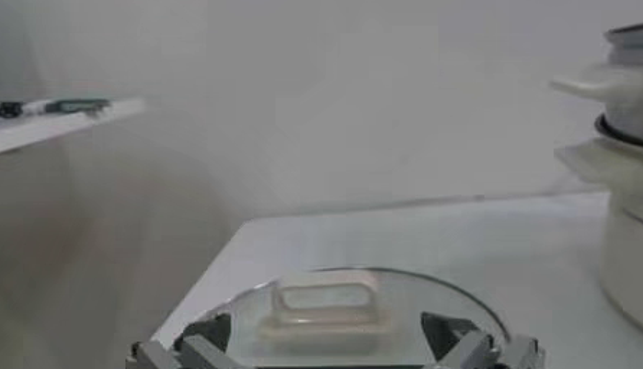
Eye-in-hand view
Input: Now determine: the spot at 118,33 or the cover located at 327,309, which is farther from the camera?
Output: The spot at 118,33.
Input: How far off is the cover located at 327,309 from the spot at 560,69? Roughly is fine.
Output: About 47 centimetres.
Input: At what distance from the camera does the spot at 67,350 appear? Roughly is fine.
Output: About 86 centimetres.
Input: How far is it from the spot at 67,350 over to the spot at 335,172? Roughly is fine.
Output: About 62 centimetres.
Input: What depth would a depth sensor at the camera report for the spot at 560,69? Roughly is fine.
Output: About 63 centimetres.
